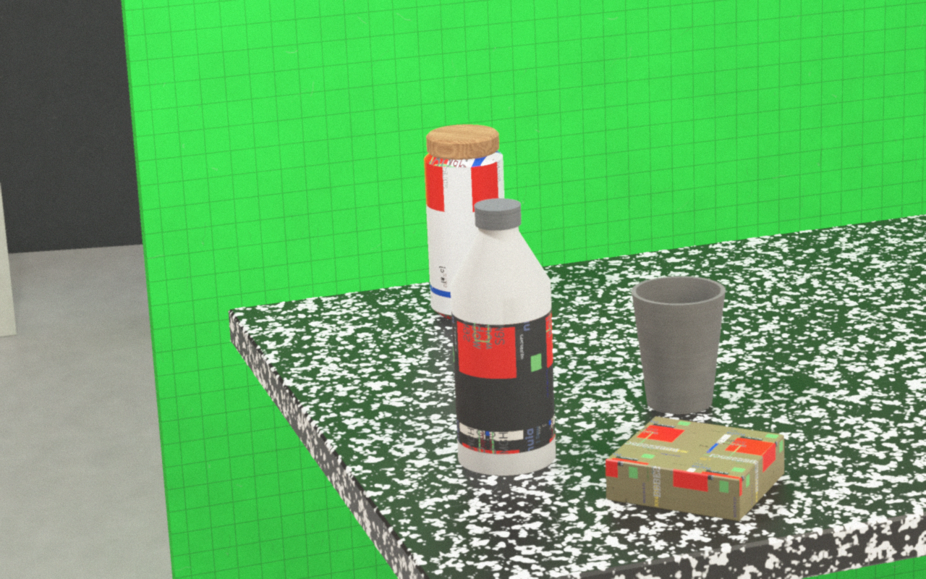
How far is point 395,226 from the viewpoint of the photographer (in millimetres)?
2212

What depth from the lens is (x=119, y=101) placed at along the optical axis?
4.266 m

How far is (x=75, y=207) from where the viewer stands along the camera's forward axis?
4319 mm

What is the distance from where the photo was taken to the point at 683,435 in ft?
4.736

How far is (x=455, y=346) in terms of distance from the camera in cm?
146.1

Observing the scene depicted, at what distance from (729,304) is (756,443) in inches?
14.47

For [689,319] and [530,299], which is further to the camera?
[689,319]

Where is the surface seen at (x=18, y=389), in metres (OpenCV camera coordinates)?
(-0.716, 0.160, 3.599)

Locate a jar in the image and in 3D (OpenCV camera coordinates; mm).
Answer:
[453, 197], at (-8, -71, 1734)

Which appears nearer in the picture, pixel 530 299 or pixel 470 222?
pixel 530 299

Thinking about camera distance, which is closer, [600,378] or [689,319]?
[689,319]

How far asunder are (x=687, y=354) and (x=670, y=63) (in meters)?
0.769

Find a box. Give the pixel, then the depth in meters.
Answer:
(695, 468), 1.390 meters

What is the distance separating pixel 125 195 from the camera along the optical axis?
170.17 inches

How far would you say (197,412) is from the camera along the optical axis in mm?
2203

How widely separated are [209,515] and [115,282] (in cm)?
194.2

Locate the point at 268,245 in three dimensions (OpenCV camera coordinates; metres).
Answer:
(-0.190, -0.043, 2.177)

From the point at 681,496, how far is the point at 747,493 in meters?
0.041

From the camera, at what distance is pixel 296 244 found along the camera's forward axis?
2.185 metres
